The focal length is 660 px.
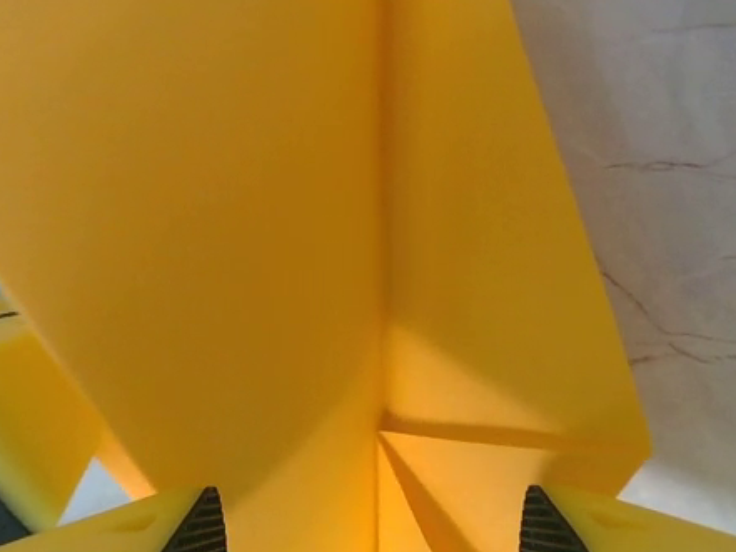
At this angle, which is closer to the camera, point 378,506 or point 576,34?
point 576,34

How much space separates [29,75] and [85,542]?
5.4cm

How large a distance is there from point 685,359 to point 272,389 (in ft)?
0.209

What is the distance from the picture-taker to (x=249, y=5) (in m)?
0.086

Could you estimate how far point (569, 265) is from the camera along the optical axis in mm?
95

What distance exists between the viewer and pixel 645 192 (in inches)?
3.48

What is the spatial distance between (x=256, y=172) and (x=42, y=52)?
31mm

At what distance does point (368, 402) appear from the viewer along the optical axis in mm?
124

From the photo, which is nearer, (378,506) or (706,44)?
(706,44)

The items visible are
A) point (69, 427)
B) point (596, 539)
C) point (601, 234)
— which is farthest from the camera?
point (69, 427)

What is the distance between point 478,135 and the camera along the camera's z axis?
96 millimetres

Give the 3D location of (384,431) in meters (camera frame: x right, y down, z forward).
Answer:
(0.003, 0.030, 0.128)

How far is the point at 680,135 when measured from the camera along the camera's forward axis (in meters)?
0.084

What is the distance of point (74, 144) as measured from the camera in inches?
3.19

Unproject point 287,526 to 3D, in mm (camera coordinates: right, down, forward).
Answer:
(-15, 47, 124)

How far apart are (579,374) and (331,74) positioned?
58 mm

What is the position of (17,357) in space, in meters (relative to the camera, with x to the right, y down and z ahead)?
(-0.058, 0.014, 0.108)

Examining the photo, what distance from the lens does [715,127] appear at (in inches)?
3.22

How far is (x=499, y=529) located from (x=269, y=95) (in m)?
0.084

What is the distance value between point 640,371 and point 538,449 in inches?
0.84

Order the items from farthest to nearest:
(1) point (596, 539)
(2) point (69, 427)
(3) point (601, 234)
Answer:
(2) point (69, 427), (3) point (601, 234), (1) point (596, 539)

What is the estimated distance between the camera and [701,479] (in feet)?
0.319

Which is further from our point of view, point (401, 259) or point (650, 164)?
point (401, 259)
